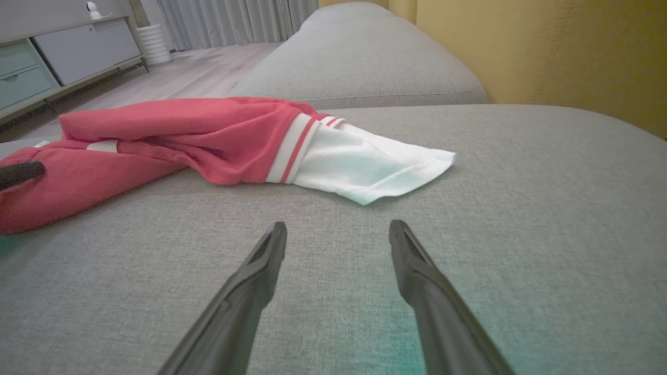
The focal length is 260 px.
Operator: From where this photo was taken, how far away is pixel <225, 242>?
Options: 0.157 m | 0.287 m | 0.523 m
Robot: 0.157 m
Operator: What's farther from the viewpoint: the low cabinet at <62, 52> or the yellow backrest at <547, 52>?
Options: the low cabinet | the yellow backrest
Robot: the low cabinet
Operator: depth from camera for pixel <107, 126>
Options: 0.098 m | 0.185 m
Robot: 0.185 m
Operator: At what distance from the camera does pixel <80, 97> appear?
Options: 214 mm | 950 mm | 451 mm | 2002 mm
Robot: 2002 mm
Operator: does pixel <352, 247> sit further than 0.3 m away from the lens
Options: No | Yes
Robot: No
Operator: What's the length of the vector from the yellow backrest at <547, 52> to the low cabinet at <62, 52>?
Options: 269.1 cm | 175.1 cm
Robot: 269.1 cm
